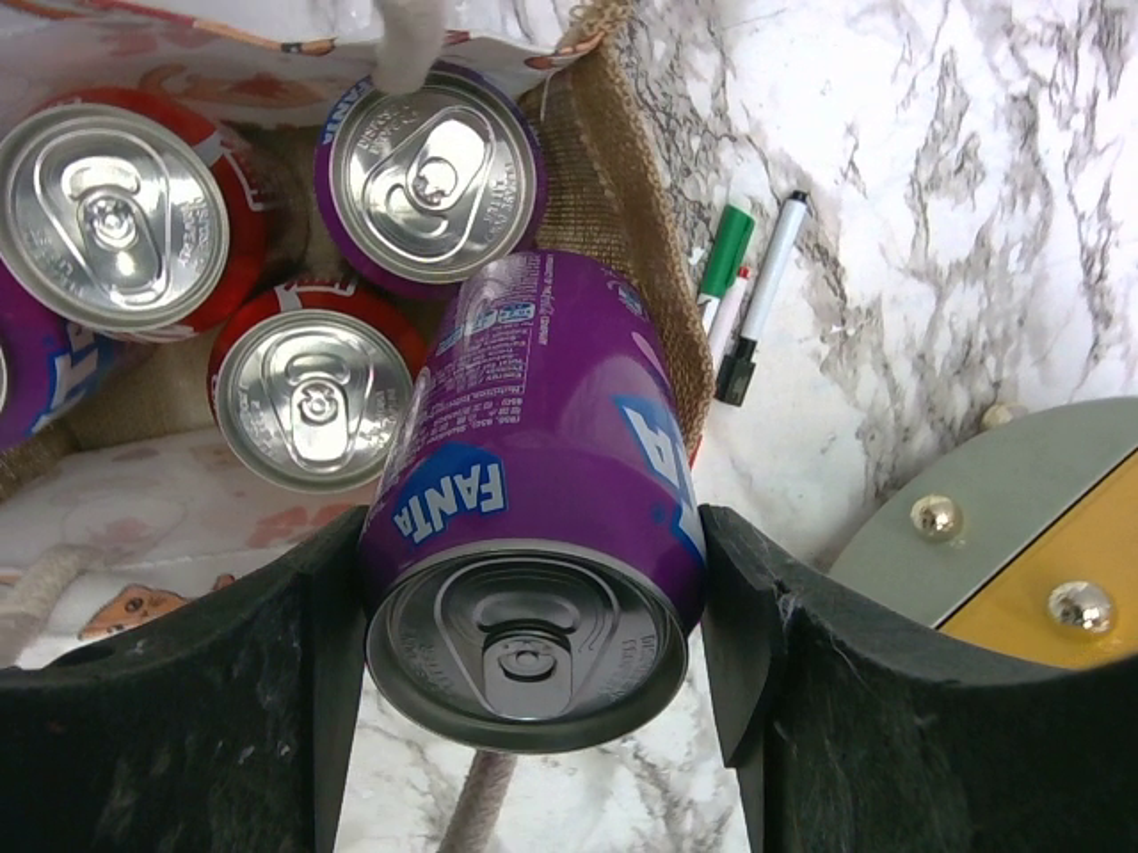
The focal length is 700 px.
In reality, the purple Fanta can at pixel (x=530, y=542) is 0.06 meters wide.
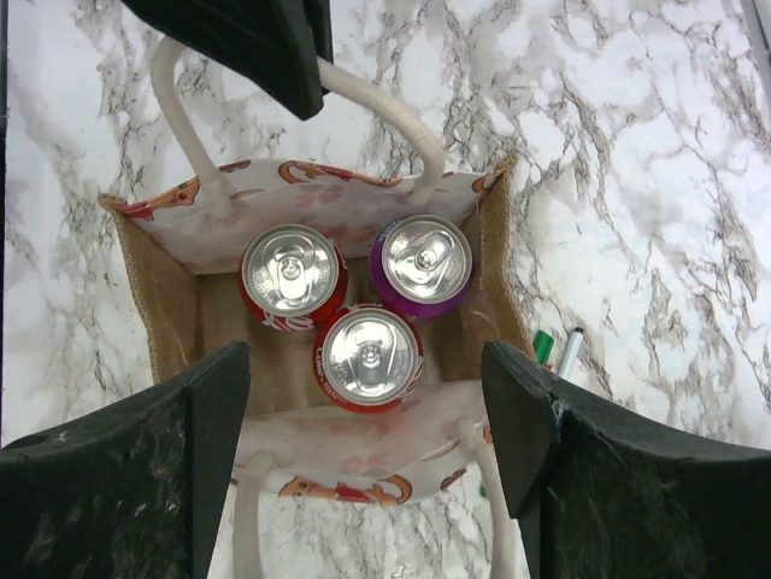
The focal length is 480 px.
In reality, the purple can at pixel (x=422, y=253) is 0.06 meters wide.
